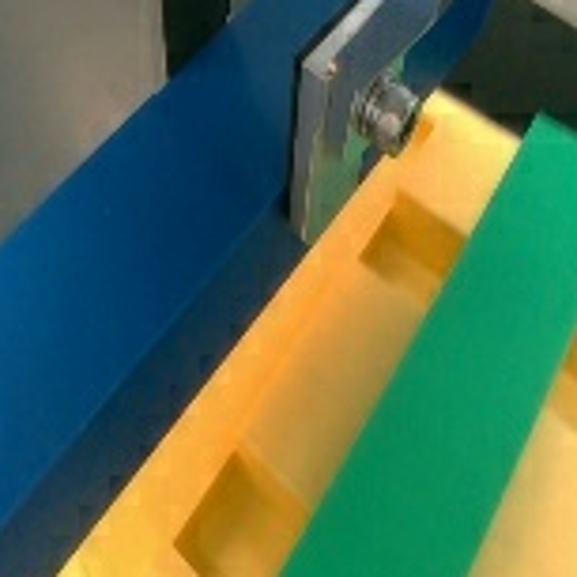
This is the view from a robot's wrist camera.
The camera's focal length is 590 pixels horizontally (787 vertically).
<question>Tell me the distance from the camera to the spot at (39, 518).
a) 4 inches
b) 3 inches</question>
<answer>a</answer>
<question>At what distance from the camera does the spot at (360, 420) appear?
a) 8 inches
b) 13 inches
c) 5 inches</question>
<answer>a</answer>
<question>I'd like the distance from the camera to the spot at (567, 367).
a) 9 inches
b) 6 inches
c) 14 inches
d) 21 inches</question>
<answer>a</answer>
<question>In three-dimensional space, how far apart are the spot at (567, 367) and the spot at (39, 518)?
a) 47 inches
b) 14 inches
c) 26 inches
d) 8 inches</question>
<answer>d</answer>
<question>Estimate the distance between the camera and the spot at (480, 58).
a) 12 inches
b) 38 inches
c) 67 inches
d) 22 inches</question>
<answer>a</answer>
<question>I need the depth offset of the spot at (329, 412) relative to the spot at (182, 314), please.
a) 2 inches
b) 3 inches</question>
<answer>b</answer>
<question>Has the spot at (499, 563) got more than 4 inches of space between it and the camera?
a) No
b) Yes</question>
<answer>b</answer>
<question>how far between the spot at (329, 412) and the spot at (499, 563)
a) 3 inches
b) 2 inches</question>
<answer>b</answer>
